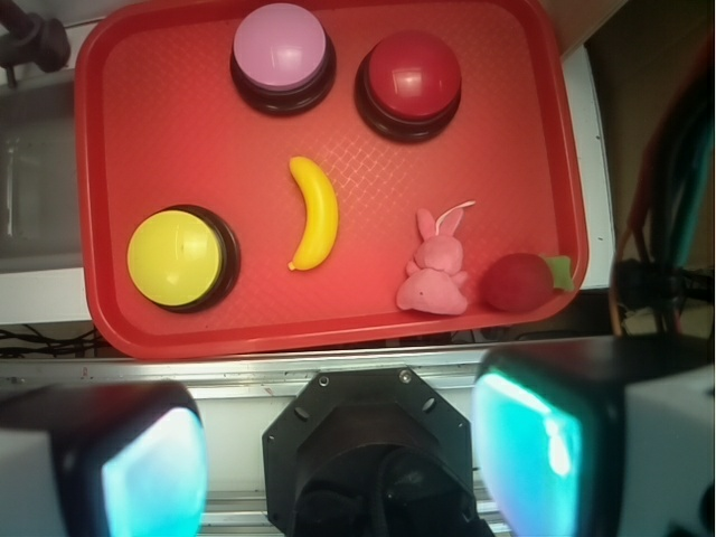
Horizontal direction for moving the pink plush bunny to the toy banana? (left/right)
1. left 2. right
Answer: 1. left
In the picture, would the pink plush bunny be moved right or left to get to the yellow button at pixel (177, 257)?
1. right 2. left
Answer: 2. left
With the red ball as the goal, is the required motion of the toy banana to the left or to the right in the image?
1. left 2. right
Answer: 2. right
